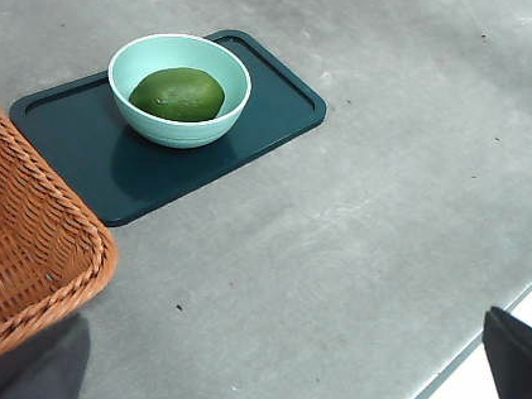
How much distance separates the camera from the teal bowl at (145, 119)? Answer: 47.3 cm, roughly.
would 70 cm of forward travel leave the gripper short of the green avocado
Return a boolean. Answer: false
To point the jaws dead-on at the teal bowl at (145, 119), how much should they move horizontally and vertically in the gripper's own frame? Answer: You'd move 11.9 cm to the left and 4.1 cm down.
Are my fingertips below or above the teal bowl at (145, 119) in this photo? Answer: In the photo, the fingertips are below the teal bowl at (145, 119).
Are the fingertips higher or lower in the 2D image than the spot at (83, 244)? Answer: The fingertips are lower in the 2D image.
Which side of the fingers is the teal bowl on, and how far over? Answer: Maybe 11.9 cm to the left.
